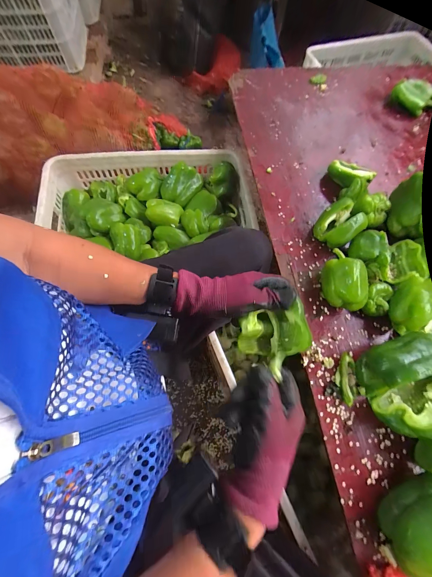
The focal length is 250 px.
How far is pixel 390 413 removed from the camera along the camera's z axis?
0.364m

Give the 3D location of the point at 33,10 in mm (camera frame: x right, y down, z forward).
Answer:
(-597, -909, 810)

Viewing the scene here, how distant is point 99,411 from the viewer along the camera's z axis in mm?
185

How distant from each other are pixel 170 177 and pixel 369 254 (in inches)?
20.24

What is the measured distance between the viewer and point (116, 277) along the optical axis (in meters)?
0.303

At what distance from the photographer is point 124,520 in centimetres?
17.4

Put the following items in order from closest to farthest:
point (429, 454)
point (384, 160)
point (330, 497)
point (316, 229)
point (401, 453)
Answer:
point (429, 454) < point (401, 453) < point (316, 229) < point (330, 497) < point (384, 160)

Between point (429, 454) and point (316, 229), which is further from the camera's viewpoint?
point (316, 229)

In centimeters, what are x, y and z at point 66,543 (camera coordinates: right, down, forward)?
(-8.6, 14.6, 14.2)

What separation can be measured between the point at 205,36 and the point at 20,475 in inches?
75.32

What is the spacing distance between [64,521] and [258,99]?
0.922m

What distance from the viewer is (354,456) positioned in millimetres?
374

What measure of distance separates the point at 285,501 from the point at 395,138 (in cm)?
87.4

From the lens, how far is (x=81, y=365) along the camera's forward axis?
7.74 inches

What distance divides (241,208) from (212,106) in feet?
2.897

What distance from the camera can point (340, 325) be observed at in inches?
17.77

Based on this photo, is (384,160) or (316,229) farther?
(384,160)

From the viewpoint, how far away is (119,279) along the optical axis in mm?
304

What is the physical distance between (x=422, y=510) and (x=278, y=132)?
760 millimetres

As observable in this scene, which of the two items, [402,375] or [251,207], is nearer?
[402,375]

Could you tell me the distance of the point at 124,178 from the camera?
0.714m

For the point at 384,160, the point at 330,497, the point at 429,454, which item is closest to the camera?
the point at 429,454

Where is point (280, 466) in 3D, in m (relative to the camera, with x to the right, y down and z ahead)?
(0.064, 0.175, 0.245)
